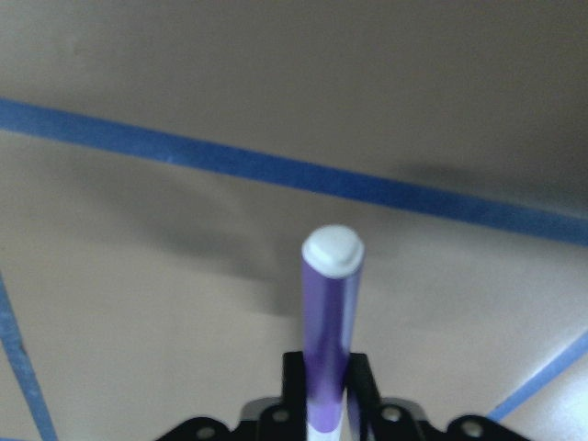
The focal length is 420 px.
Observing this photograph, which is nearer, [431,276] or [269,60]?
[269,60]

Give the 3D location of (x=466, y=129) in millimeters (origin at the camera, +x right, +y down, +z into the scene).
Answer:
(49, -27, 125)

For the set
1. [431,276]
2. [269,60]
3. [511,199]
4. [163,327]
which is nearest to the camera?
[269,60]

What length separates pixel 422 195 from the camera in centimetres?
14.1

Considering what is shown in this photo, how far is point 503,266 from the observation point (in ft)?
0.535

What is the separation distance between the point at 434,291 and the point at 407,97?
0.088 m

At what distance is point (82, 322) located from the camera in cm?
19.5

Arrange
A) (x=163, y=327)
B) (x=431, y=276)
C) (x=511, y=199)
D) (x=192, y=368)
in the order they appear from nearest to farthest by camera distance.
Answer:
(x=511, y=199) → (x=431, y=276) → (x=163, y=327) → (x=192, y=368)

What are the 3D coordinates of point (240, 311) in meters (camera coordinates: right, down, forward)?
(-0.025, 0.040, 0.187)

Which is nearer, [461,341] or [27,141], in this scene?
[27,141]

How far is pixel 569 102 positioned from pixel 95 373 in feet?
0.790

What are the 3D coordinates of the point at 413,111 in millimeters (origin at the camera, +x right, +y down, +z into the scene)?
(33, -31, 121)

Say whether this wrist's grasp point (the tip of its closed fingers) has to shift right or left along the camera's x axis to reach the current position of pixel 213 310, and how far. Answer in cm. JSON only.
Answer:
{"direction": "left", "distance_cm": 4.9}

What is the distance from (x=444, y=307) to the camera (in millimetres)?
180

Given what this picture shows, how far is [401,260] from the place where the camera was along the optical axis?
6.39 inches

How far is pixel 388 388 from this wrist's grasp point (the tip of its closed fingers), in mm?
82

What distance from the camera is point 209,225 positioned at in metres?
0.153

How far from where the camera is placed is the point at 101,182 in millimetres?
142

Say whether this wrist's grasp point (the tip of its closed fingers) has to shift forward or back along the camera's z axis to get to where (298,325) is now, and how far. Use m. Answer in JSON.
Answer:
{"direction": "forward", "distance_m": 0.032}

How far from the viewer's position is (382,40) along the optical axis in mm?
109

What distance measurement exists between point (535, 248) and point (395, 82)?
87 millimetres

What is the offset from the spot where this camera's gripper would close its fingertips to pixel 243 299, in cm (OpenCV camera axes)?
(-3.5, -2.5, 2.0)

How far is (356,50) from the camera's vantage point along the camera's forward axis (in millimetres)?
111

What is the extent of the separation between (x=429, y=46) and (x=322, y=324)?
0.081 meters

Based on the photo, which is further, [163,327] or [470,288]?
[163,327]

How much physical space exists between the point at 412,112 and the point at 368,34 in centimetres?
2.6

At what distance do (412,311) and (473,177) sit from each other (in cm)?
7.1
